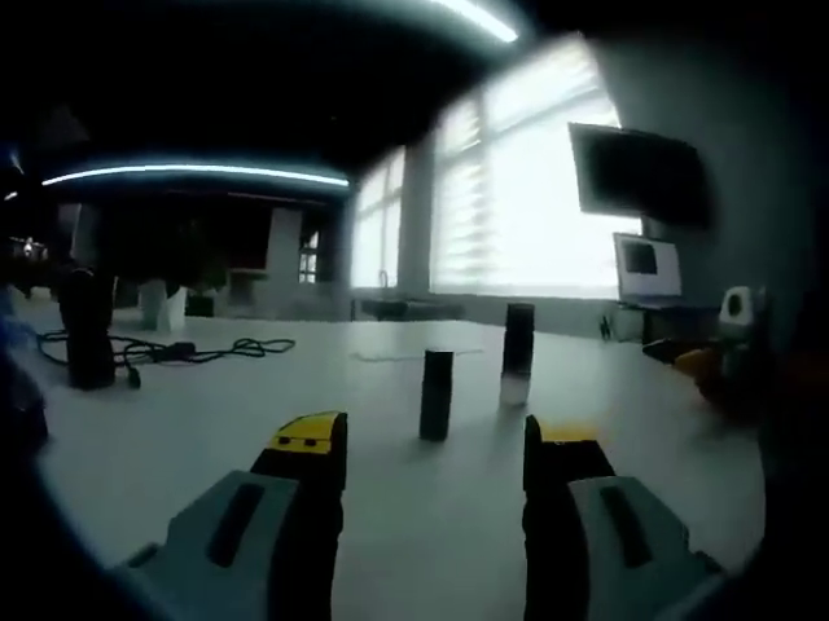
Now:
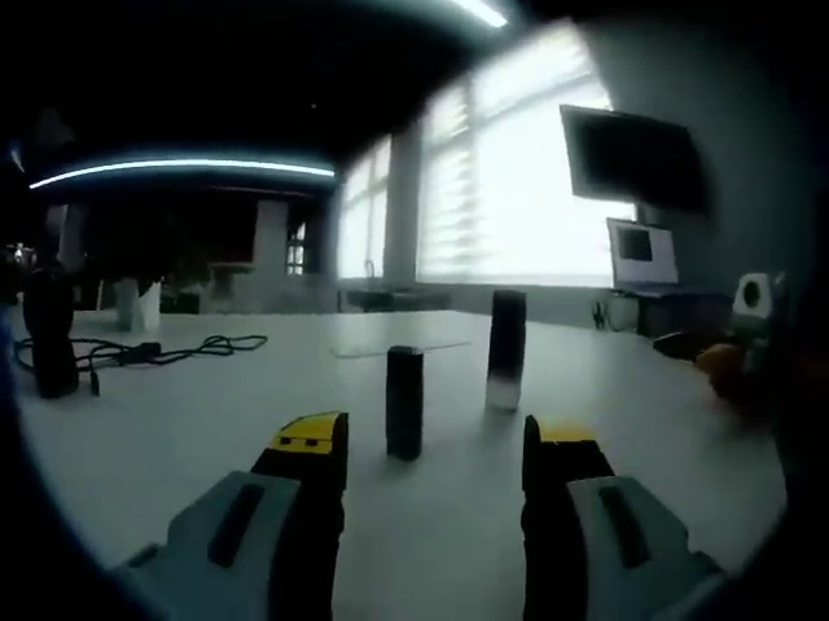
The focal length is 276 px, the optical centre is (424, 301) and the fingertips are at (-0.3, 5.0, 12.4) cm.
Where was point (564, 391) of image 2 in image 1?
[571, 398]
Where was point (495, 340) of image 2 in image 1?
[509, 347]
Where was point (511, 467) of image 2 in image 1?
[513, 467]
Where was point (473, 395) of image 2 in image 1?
[484, 399]
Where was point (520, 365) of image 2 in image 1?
[529, 369]
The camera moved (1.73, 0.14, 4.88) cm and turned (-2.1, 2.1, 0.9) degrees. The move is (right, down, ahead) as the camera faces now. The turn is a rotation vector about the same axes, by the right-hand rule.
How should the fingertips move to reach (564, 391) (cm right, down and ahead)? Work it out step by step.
In image 1: (571, 398)
Lens distortion: too large to triangulate
Depth by eye: about 30.4 cm
Right of the camera: about 17.7 cm
Down from the camera: about 11.4 cm
Offset = (right, down, depth) - fingertips = (17.7, 11.4, 30.4) - (-0.3, 5.0, 12.4) = (18.0, 6.4, 18.0) cm
Between the fingers? no
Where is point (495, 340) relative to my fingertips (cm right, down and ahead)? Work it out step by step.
In image 1: (509, 347)
Lens distortion: small
With the camera's turn undone = (509, 347) rotated by (2.1, -2.1, -0.9) degrees = (498, 335)
Disparity in y = 335 - 340 = -5 px, too small to triangulate
Depth by eye: about 26.0 cm
Right of the camera: about 6.9 cm
Down from the camera: about 3.8 cm
Offset = (right, down, depth) - fingertips = (6.9, 3.8, 26.0) - (-0.3, 5.0, 12.4) = (7.2, -1.2, 13.6) cm
Between the fingers? no
